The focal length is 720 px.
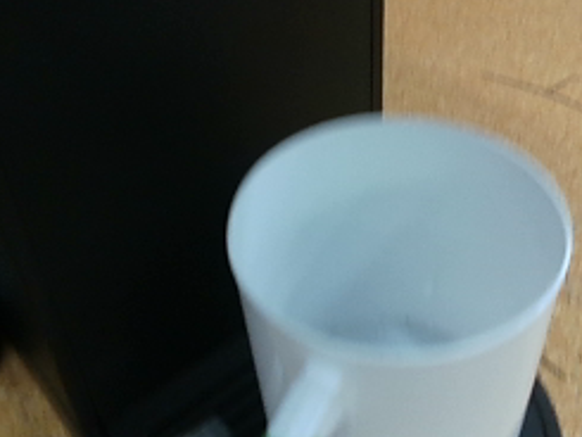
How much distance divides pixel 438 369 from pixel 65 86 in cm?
9.5

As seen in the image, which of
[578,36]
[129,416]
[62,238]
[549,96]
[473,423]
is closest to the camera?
[473,423]

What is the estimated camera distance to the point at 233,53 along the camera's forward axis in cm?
17.8

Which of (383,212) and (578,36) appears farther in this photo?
(578,36)

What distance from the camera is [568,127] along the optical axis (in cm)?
36.2

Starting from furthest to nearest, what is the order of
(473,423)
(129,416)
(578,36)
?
(578,36)
(129,416)
(473,423)

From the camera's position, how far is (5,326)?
25.0 cm

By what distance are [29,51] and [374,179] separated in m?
0.089

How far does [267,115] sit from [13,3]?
0.237 feet

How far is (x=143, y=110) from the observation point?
170mm

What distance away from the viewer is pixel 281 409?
134 mm

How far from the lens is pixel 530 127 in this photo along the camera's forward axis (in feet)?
1.195

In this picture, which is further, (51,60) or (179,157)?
(179,157)

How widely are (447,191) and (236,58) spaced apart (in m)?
0.064

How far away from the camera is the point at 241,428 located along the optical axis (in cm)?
21.7

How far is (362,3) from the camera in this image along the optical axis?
0.644ft

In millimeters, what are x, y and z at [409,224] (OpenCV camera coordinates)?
(33, 2, 199)

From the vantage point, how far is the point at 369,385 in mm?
135

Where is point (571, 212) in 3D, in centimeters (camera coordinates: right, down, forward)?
(12.4, -0.3, 31.6)

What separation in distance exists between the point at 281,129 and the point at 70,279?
67mm

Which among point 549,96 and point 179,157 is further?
point 549,96

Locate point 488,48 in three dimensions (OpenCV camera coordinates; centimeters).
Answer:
(11.7, -10.1, 42.4)
